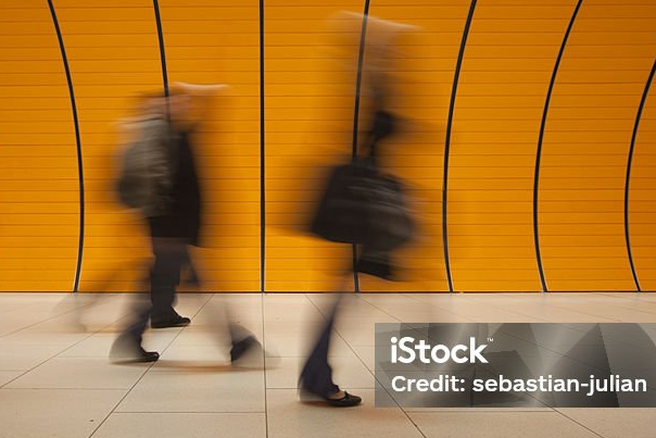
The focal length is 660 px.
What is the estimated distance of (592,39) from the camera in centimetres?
1133

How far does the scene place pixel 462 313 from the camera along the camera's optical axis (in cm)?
899

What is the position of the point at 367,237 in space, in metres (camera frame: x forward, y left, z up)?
(4.16, -0.24, -0.12)

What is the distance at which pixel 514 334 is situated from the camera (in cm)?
718

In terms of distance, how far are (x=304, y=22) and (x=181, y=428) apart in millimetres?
8434

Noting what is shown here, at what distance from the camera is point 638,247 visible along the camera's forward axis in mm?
12264

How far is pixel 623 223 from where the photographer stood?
12.2m

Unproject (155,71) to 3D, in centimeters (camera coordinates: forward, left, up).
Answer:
(1102, 291, 249)

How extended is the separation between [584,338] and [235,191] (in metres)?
6.43

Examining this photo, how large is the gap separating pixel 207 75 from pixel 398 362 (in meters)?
6.94

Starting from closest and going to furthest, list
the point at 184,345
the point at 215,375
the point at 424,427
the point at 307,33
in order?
the point at 424,427 < the point at 215,375 < the point at 184,345 < the point at 307,33

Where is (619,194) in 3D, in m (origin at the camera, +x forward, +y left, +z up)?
(12.14, -5.07, 0.42)

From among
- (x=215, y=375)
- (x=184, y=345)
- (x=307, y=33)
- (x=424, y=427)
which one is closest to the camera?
(x=424, y=427)

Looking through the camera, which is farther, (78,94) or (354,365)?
(78,94)

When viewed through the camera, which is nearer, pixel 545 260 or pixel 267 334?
pixel 267 334

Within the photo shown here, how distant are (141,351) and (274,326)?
8.19 ft

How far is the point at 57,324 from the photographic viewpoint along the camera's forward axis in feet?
25.4

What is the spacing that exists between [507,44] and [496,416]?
840 cm

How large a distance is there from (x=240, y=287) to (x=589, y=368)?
287 inches

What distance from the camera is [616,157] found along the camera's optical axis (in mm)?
12070

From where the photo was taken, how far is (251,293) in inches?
461

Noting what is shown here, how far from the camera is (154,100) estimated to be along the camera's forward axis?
5548 millimetres
